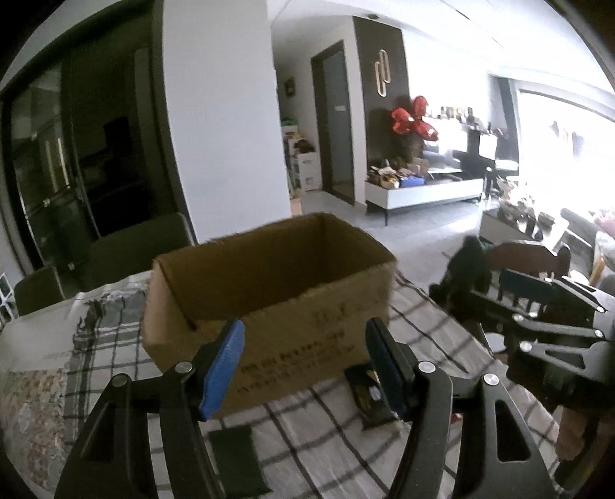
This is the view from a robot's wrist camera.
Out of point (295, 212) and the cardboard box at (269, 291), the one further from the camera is point (295, 212).
